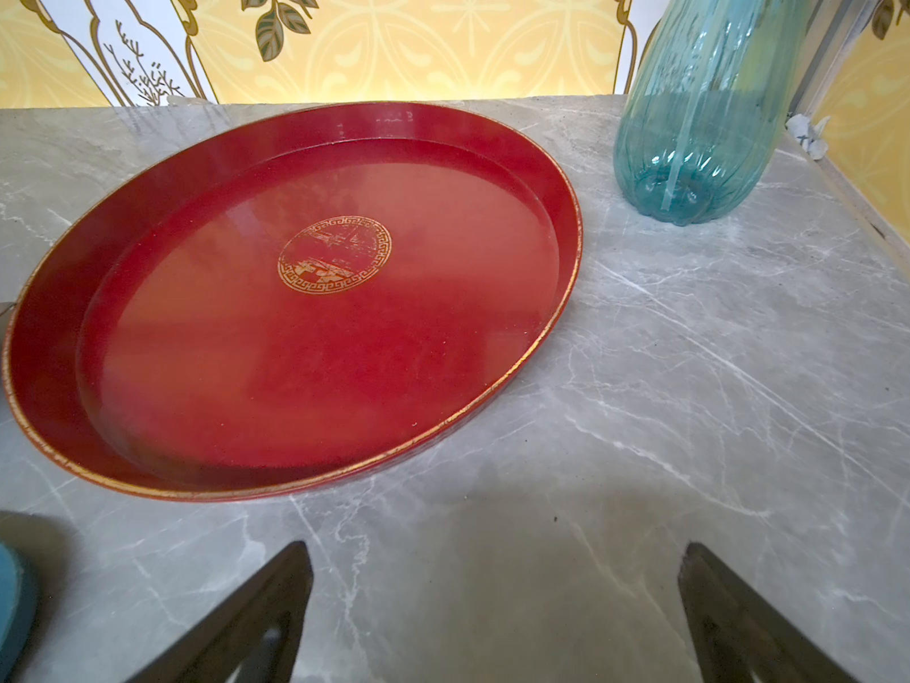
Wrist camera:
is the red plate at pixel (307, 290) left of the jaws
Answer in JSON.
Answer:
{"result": true}
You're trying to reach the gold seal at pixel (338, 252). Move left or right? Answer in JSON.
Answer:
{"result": "left"}
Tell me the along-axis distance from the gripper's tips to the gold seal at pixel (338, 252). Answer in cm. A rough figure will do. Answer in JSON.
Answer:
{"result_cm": 19}
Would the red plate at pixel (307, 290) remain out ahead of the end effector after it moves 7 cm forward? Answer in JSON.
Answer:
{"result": true}
